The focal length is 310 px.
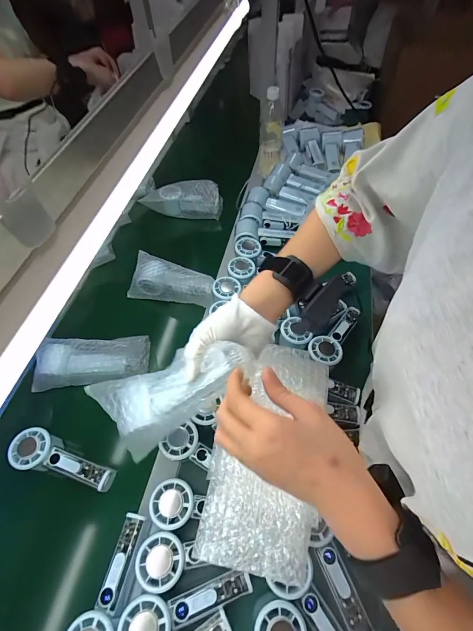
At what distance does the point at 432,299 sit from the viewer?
0.612 feet

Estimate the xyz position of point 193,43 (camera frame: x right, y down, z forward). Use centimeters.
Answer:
(-4.4, -27.9, 31.5)

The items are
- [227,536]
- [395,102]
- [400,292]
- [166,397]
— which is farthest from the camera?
[395,102]

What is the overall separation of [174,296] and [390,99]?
1489 mm

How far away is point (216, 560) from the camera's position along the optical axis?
339 mm

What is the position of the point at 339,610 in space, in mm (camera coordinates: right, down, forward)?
(121, 346, 359)

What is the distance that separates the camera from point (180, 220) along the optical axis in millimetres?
837

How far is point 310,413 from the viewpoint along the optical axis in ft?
0.810

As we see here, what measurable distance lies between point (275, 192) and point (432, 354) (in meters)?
0.708

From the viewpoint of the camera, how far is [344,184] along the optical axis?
335 millimetres

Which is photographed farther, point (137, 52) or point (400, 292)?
point (137, 52)

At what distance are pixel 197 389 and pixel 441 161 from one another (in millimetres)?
278

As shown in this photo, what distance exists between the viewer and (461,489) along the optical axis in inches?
5.84

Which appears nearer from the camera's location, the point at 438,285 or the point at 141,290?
the point at 438,285

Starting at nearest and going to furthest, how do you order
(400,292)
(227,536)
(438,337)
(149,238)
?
(438,337), (400,292), (227,536), (149,238)

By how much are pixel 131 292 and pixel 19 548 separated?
47.3 centimetres

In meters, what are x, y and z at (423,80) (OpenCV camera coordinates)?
(0.879, -1.106, 1.441)

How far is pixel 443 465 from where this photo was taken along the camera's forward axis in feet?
0.518

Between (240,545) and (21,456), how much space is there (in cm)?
34.0

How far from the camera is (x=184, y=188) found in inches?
31.77

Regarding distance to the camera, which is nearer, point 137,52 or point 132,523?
point 132,523

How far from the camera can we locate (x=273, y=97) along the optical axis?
0.744 metres

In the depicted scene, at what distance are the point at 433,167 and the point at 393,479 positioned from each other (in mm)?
254
